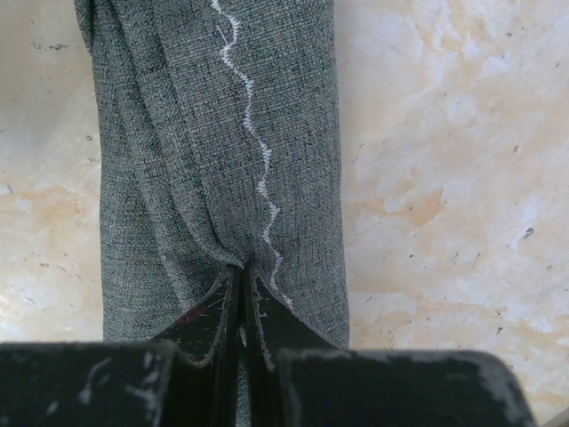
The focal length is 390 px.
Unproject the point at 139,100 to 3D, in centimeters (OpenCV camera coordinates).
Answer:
(-5.1, -3.9, 13.0)

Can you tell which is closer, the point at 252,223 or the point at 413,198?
the point at 252,223

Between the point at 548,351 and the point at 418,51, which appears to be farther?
the point at 548,351

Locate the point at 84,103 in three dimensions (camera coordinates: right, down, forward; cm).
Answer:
(-7.6, -4.2, 14.1)

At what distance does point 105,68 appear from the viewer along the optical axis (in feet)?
0.419

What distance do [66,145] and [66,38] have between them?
3.9cm

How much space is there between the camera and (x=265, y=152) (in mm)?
133

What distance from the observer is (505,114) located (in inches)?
6.75

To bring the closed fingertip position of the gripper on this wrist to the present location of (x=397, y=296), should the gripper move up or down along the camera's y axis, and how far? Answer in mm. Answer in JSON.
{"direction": "down", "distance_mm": 20}

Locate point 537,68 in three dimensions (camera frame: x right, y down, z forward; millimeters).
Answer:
(104, -60, 167)

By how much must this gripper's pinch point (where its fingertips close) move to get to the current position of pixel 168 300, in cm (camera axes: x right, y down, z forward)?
(-3.2, 1.4, 0.6)

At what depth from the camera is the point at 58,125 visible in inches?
5.56

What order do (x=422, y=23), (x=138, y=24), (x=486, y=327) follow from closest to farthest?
(x=138, y=24)
(x=422, y=23)
(x=486, y=327)

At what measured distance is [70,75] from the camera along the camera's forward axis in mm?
136

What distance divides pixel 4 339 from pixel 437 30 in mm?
231

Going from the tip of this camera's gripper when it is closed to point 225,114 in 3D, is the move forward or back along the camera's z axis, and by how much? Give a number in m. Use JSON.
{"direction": "back", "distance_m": 0.021}

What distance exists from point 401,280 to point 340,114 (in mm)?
87

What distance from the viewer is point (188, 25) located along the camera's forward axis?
122mm

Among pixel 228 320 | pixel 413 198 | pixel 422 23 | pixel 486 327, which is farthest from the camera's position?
pixel 486 327

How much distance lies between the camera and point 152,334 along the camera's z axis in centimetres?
15.8

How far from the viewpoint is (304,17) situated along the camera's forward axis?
12.7 cm

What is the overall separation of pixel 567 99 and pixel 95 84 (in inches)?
7.60

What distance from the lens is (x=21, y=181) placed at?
0.478ft

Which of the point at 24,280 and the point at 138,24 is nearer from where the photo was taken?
the point at 138,24

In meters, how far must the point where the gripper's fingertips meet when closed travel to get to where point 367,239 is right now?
0.064

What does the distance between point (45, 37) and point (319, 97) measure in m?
0.100
